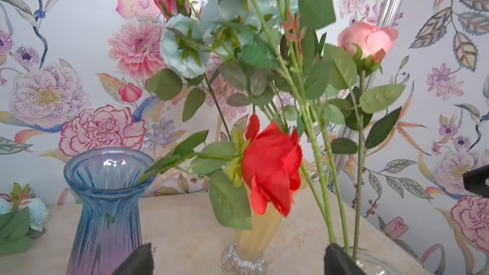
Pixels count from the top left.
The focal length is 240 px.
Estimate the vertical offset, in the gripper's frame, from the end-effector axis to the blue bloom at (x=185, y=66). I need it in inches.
Nudge it 0.4 in up.
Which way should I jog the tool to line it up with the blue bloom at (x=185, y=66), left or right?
For the blue bloom at (x=185, y=66), it's left.
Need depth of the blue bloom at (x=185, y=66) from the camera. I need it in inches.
Approximately 12.7 in.
